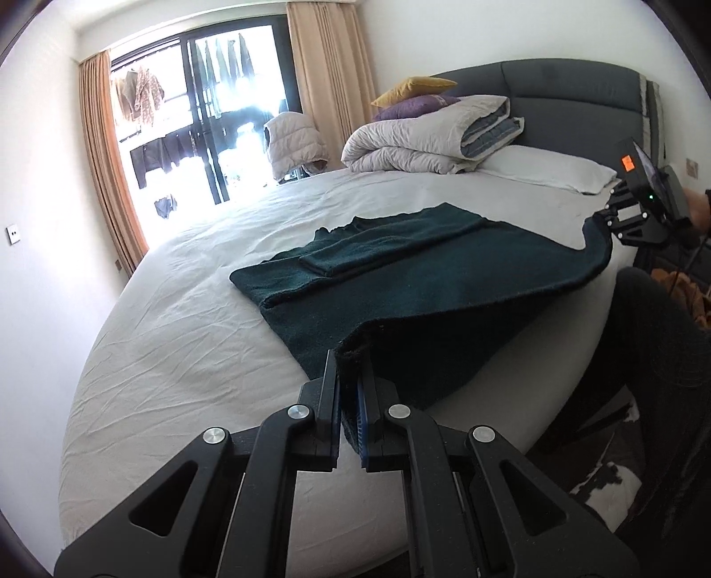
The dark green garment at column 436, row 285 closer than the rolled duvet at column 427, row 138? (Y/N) Y
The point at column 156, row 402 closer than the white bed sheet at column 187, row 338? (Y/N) Y
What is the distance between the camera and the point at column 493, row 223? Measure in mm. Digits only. 481
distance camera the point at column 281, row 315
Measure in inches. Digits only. 13.1
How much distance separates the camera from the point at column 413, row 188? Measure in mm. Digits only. 902
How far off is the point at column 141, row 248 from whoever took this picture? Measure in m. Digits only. 1.775
